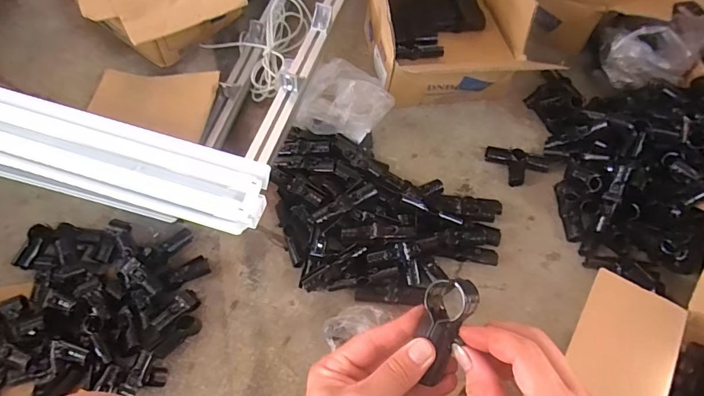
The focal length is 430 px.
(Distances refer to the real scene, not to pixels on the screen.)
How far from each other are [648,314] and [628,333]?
0.044 meters

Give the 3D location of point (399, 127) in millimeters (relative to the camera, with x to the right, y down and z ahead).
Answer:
(111, -165, 999)

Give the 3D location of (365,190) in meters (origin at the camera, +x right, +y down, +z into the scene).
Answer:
(0.026, -0.015, 0.815)

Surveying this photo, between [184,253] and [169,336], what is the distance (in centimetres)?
15.9

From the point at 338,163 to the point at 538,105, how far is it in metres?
0.532

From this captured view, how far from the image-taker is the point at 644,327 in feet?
2.021

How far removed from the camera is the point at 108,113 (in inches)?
36.72

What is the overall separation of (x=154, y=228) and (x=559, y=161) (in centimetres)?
86.4

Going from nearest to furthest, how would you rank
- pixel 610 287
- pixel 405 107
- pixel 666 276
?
pixel 610 287 < pixel 666 276 < pixel 405 107

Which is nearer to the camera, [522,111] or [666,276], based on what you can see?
[666,276]

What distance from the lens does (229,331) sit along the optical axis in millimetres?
734

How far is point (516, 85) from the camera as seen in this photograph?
3.564ft

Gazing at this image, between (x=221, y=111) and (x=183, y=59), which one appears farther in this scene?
(x=183, y=59)

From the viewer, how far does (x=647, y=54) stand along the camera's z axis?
1.052m

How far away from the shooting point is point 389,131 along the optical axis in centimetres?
99.0

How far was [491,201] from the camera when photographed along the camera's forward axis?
87.7 centimetres

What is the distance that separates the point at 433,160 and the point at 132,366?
2.284 ft

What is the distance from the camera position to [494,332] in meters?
0.293

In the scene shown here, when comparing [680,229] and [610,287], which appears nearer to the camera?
[610,287]

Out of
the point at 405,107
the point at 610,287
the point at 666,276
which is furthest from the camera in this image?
the point at 405,107

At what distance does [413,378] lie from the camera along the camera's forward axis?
304mm

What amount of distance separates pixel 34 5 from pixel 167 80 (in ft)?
1.852

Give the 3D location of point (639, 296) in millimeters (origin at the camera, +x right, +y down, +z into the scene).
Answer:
(436, 149, 645)
